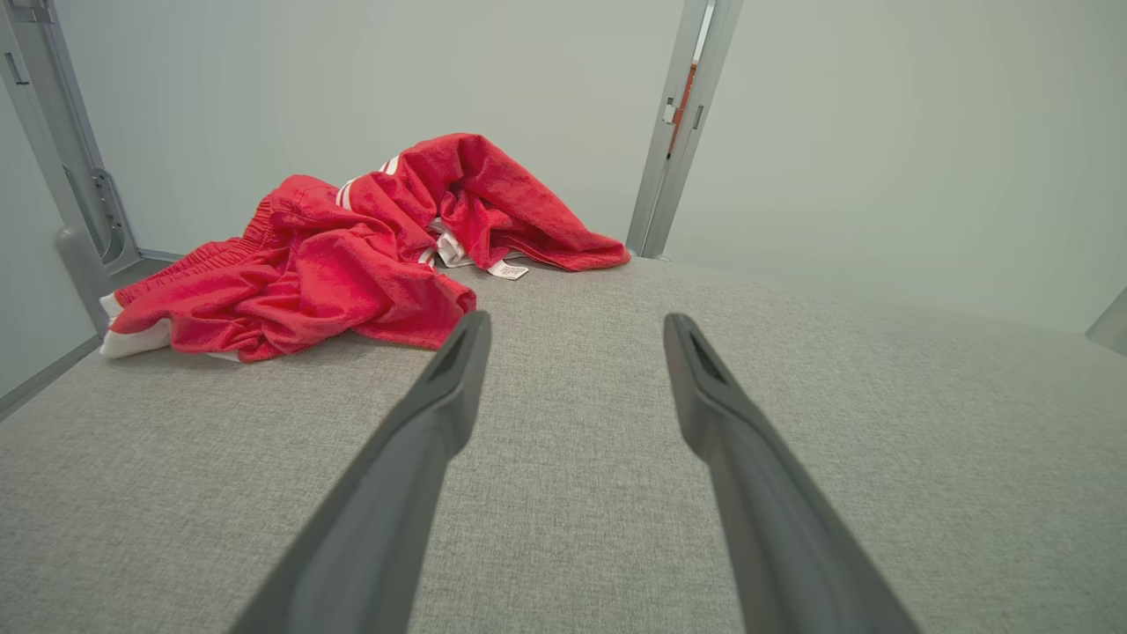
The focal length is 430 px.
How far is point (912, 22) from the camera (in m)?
0.593
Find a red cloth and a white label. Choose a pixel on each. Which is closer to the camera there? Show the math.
Red cloth: pixel (322, 274), depth ≈ 26.9 cm
White label: pixel (503, 269), depth ≈ 38.9 cm
Compare the depths: 26.9 < 38.9
Closer: red cloth
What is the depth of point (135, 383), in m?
0.237
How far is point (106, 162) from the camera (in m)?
0.738
